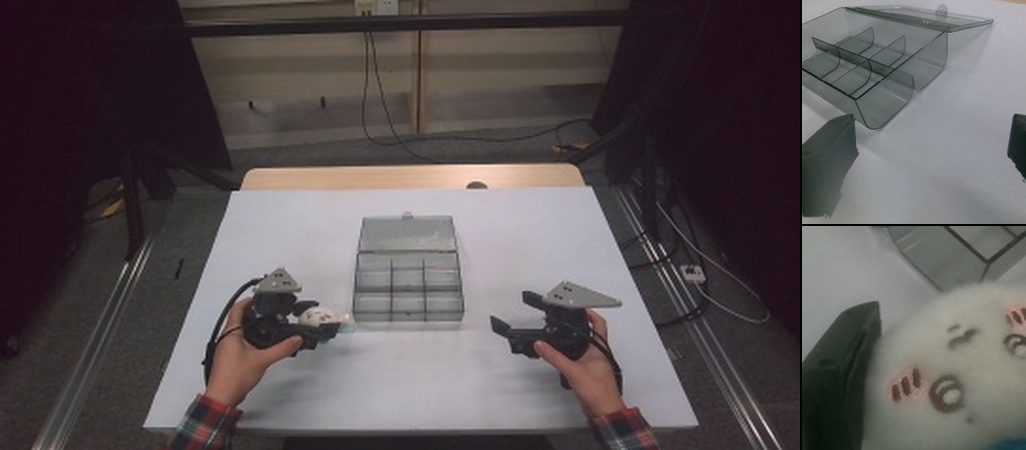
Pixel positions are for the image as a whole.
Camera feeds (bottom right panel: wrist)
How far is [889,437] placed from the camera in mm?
79

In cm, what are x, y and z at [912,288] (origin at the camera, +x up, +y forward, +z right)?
(2.5, 18.2, -0.1)

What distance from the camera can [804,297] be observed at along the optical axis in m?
0.174

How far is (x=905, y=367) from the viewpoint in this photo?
0.082 m

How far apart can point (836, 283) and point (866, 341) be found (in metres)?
0.100

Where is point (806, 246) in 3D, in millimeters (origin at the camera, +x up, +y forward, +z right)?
(48, 186, -56)

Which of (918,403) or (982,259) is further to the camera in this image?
(982,259)

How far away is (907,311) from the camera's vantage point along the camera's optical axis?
17.6 centimetres

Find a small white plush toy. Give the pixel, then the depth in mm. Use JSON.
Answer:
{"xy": [971, 380], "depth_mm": 76}

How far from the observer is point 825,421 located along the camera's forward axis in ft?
0.244

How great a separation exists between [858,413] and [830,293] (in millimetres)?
107

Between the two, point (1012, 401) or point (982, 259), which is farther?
point (982, 259)

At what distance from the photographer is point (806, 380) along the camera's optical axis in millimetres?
72

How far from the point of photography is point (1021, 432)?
0.074 meters

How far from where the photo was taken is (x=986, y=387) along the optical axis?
7.5cm

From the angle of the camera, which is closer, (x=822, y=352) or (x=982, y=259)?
(x=822, y=352)

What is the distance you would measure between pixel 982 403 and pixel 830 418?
0.031 meters

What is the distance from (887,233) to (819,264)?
0.136 ft
